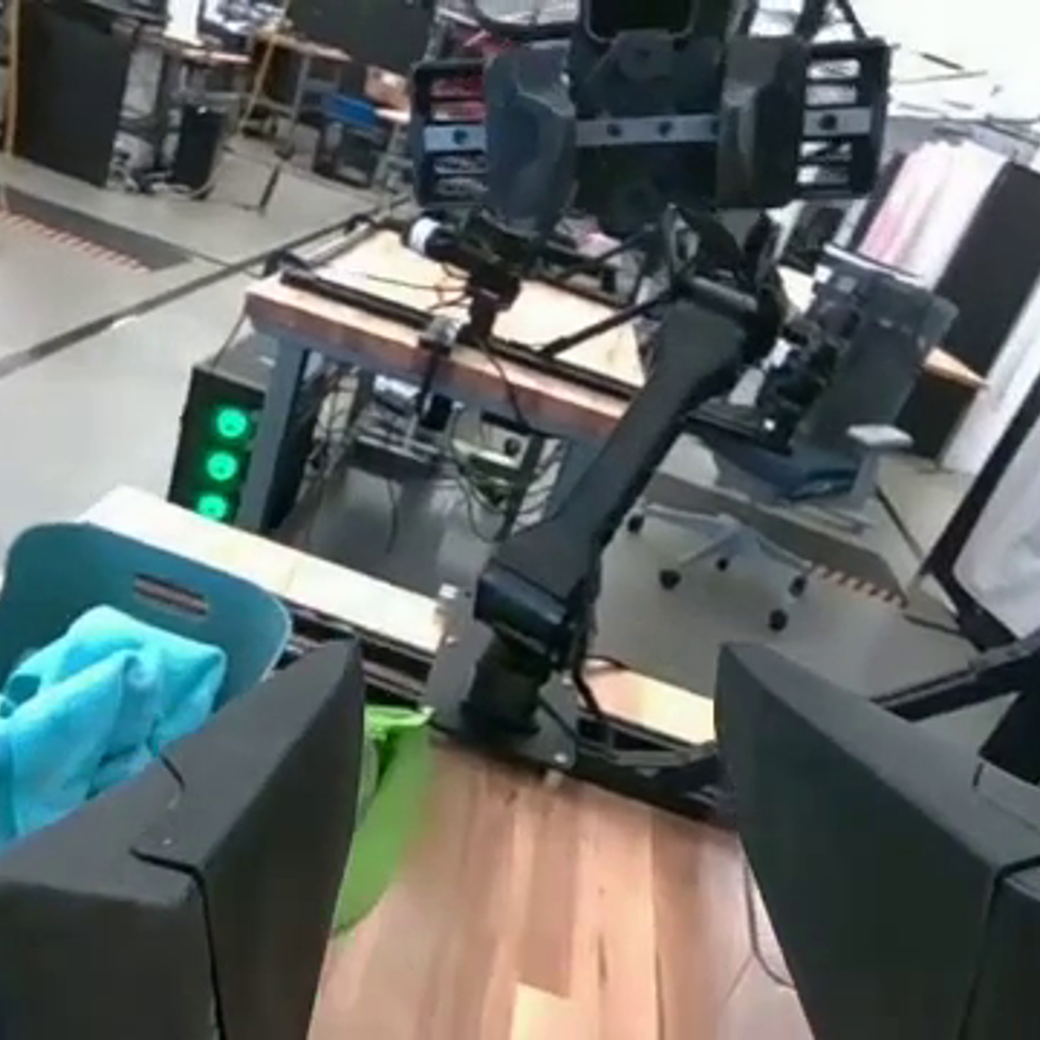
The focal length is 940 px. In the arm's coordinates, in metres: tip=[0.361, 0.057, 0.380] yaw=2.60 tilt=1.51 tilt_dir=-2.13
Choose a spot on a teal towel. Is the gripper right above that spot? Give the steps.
Teal towel: at (1, 761)
Spot straight below the gripper: below the picture
Offset right in the picture: about -0.170 m
Offset up in the picture: about 0.290 m
Picture right, in the arm's axes = (cos(yaw), sin(yaw)) = (cos(2.60), sin(2.60)) = (-0.857, 0.516)
Picture up, in the arm's axes = (-sin(yaw), cos(yaw)) = (-0.516, -0.857)
Move = offset right * picture right + offset up * picture up = -0.170 * (-0.857, 0.516) + 0.290 * (-0.516, -0.857) = (-0.004, -0.336) m
Target = tip + move = (0.361, 0.057) + (-0.004, -0.336) = (0.357, -0.279) m
Length of the move = sqrt((-0.004)^2 + (-0.336)^2) = 0.336 m
Lined up (within 0.02 m)? 0.336 >= 0.02, so no
